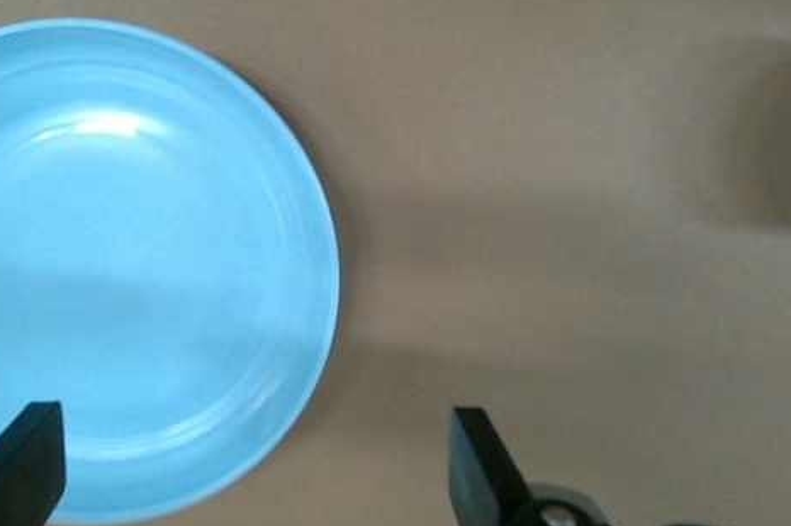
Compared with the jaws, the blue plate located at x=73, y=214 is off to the left.
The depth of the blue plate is 10.5 in.
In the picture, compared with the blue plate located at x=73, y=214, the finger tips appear lower.
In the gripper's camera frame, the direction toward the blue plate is up.
